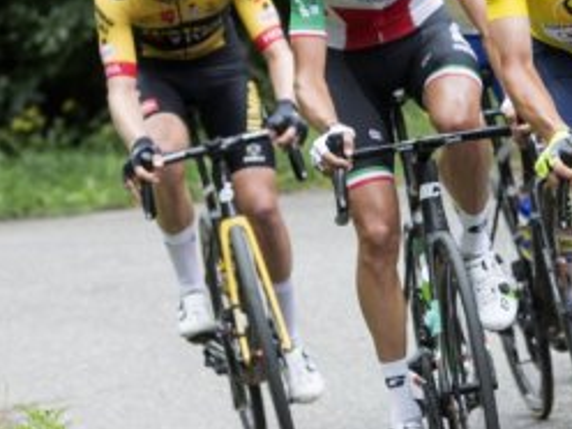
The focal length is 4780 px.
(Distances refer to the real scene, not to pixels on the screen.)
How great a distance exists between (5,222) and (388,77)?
838 inches

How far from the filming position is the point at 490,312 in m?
16.7

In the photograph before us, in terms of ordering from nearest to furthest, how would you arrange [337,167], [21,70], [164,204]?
[337,167] → [164,204] → [21,70]

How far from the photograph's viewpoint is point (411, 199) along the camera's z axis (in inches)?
600

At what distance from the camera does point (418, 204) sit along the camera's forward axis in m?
15.1

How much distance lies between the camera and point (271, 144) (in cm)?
1716

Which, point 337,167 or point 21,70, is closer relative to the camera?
point 337,167

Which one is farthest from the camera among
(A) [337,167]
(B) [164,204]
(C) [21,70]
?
(C) [21,70]

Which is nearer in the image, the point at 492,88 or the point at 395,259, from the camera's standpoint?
the point at 395,259

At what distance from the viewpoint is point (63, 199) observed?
38466 mm

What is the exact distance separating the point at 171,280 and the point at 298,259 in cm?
79

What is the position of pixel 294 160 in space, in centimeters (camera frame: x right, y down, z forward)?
(3, -17, 1529)

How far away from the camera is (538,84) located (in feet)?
45.8

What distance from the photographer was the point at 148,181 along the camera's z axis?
16408 millimetres

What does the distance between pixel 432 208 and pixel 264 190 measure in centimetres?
243

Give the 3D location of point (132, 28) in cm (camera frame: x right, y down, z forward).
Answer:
(-58, -70, 1814)

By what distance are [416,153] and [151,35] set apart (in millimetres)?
3415

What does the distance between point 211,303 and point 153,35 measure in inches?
42.0

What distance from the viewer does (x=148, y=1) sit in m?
17.9

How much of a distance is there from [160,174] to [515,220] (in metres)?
1.42

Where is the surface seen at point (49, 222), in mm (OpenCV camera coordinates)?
(-1809, 61, 36657)

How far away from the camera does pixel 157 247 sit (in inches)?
1215
